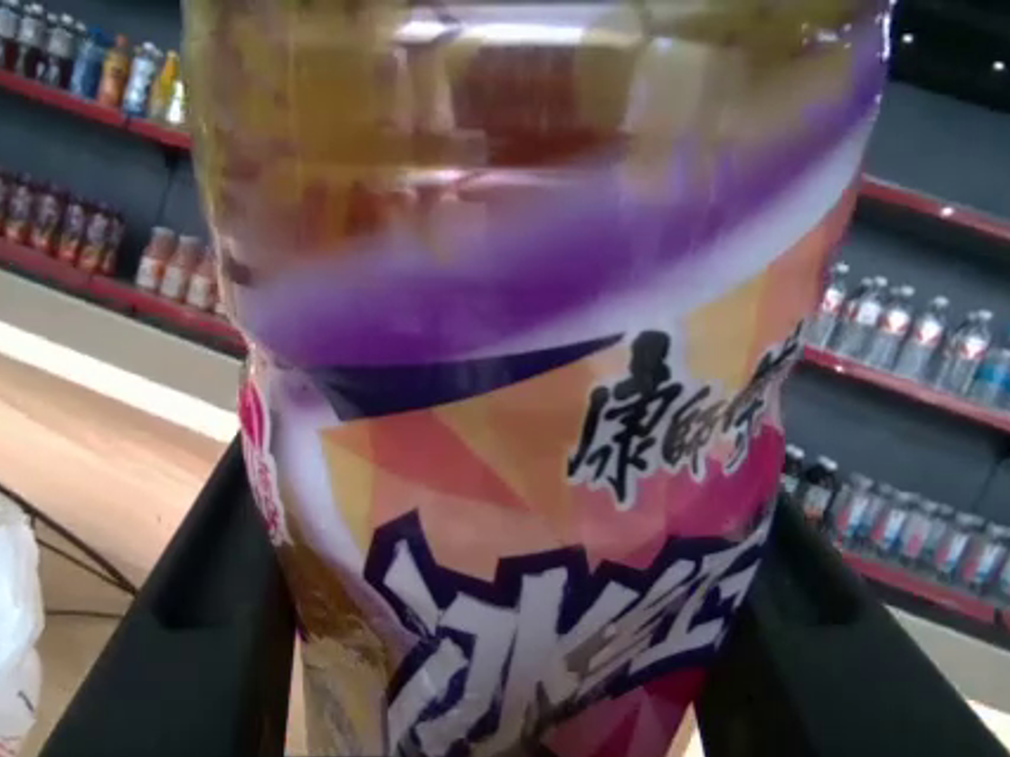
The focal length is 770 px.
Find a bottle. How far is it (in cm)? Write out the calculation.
Location: (895, 318)
Endpoints: (877, 368), (908, 286)
Span in pixels = √((908 − 877)² + (368 − 286)²) = 88 px
True span ≈ 18.2 cm
Depth = focal length × true span / span in pixels = 770 × 18.2 / 88 = 159.2 cm
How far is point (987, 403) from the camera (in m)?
1.62
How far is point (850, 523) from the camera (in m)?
1.66
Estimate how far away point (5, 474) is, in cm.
61.4
